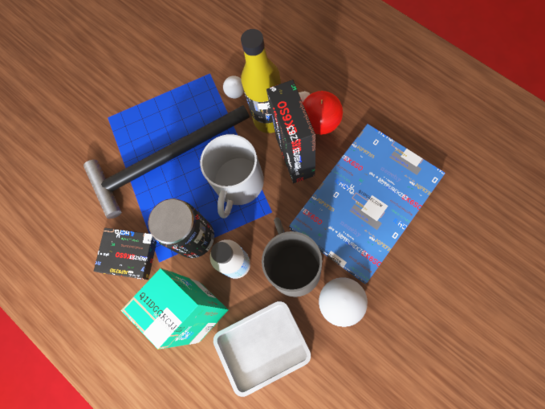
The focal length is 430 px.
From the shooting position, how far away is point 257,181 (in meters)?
0.711

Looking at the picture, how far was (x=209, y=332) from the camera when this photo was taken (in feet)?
2.321

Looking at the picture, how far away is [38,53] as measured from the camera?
0.885 m

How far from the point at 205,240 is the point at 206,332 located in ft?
0.480

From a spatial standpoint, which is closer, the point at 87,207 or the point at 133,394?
the point at 133,394

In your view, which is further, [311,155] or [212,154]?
[212,154]

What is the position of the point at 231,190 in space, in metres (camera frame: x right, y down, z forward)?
(-0.064, -0.022, 0.676)

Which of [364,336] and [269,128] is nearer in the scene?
[364,336]

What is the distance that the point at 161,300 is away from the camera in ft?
1.750

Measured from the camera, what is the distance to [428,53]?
80.4 cm

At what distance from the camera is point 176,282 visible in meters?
0.541

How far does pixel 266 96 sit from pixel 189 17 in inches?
13.13

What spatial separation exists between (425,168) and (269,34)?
15.55 inches

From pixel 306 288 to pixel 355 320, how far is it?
9.5 centimetres

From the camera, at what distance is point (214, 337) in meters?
0.682

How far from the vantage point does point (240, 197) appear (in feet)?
2.356

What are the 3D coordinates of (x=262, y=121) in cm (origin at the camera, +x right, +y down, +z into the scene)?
(-1.7, -14.2, 74.9)
